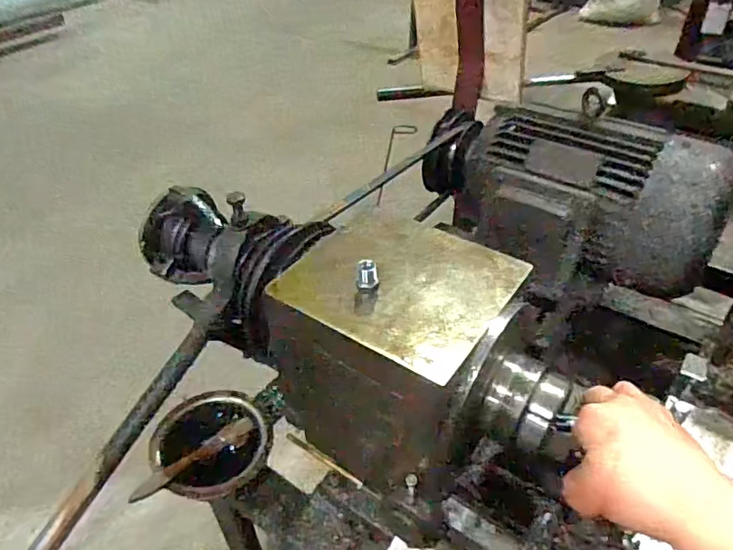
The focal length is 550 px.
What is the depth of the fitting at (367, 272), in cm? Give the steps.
Endpoints: (367, 259), (367, 290)
Physical span ~ 2.4 cm
Span in the image = 290 - 259 = 31 px
Depth = focal length * physical span / span in the image = 550 * 2.4 / 31 = 42.6 cm
